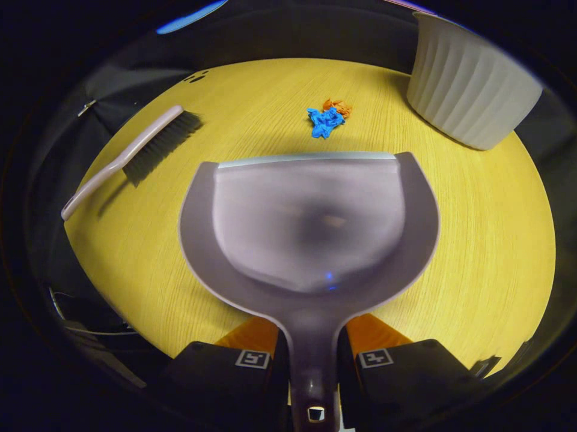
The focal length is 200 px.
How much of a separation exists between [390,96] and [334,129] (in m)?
0.155

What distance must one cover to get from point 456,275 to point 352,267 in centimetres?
12.2

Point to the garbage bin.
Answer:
[467, 90]

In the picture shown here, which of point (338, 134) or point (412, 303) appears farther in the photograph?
point (338, 134)

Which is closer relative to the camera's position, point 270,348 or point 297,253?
point 270,348

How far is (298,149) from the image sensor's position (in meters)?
0.208

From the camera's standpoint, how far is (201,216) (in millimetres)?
164

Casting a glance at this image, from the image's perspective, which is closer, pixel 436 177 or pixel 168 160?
pixel 436 177

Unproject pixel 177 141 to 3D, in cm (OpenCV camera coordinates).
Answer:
(-17.8, -13.2, 24.6)

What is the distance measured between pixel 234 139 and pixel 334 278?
22.5 cm

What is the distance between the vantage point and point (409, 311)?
0.434ft

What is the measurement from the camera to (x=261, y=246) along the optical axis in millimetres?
164

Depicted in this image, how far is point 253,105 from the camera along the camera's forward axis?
0.259 meters

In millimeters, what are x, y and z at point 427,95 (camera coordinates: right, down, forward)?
(181, -194, 159)

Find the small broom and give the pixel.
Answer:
(130,156)

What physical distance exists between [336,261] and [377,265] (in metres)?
0.035

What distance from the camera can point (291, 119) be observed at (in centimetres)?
22.9

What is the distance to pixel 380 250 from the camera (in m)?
0.147

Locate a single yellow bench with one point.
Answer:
(485, 240)

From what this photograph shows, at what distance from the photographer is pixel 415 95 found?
0.605 feet

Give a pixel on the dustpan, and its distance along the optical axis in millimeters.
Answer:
[311,222], 165 millimeters
